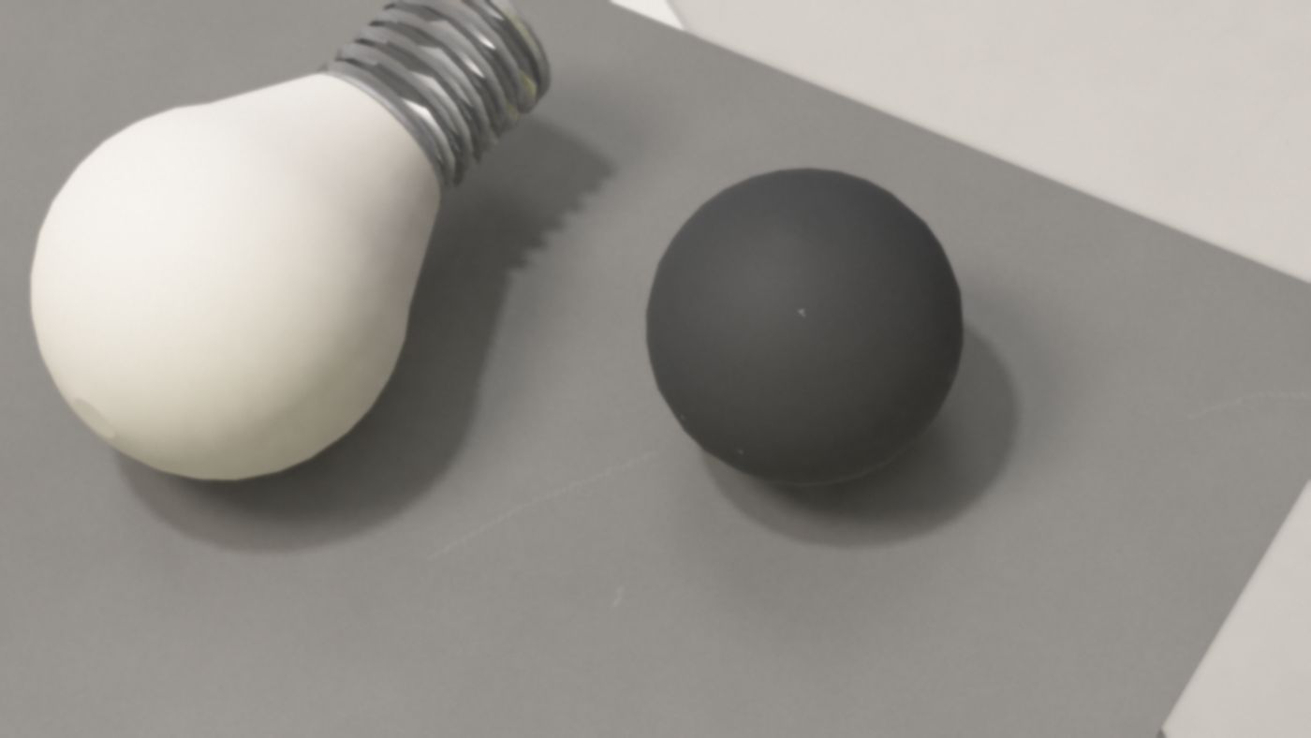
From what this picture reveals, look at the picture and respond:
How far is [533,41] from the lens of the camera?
466mm

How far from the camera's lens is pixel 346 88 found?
0.453m

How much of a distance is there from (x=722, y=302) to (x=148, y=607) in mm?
93

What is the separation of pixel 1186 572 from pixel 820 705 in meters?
0.053

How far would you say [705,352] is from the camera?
428 millimetres

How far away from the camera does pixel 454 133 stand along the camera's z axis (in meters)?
0.462

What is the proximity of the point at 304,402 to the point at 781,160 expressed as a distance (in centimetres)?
9.1

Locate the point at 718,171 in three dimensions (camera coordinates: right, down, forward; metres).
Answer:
(0.009, -0.029, 0.489)

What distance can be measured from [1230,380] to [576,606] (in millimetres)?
96

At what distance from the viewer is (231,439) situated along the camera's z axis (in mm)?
436

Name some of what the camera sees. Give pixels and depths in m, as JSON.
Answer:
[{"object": "bulb", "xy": [272, 242], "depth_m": 0.429}]

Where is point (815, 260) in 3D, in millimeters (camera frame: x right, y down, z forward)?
(21, -14, 424)

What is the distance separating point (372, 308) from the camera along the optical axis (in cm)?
43.9

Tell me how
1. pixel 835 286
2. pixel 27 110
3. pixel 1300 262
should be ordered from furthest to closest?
pixel 1300 262
pixel 27 110
pixel 835 286

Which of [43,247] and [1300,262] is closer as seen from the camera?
[43,247]

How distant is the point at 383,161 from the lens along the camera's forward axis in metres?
0.447

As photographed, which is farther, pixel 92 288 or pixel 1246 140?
pixel 1246 140

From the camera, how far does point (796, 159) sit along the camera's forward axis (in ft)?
1.604
